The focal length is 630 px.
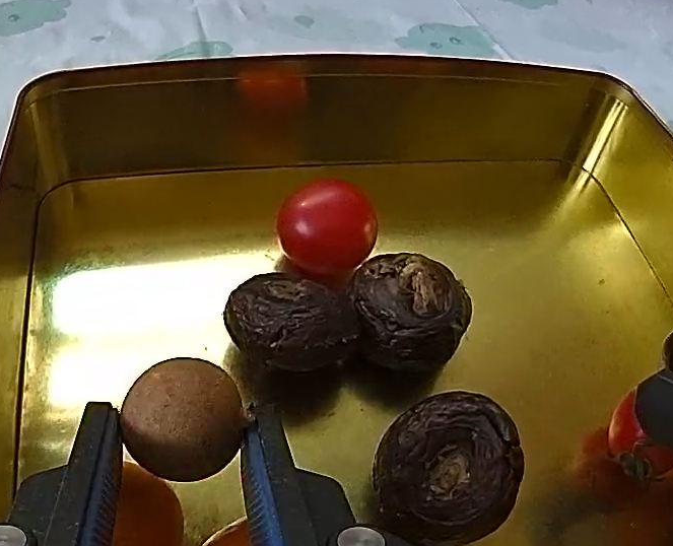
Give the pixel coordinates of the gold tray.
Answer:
[13,345]

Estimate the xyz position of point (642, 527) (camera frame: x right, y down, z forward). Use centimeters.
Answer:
(9.9, 7.6, 16.7)

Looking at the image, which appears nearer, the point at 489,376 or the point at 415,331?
the point at 415,331

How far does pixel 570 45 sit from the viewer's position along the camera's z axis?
0.366m

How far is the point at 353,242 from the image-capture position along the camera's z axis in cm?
19.4

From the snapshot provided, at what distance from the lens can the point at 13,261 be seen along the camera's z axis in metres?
0.159

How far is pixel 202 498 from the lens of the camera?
0.495 feet

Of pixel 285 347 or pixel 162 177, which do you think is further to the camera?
pixel 162 177

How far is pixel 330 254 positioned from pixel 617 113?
0.146 meters

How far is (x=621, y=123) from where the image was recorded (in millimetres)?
241

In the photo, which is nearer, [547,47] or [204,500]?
[204,500]

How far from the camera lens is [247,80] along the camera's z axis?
8.02 inches

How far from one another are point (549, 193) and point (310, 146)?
0.107 metres

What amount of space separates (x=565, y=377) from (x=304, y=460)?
94 mm

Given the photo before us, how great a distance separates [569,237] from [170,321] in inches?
6.28

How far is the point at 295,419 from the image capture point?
0.564 ft

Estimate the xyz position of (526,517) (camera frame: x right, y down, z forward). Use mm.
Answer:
(57, 68, 164)

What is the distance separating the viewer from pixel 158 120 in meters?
0.204
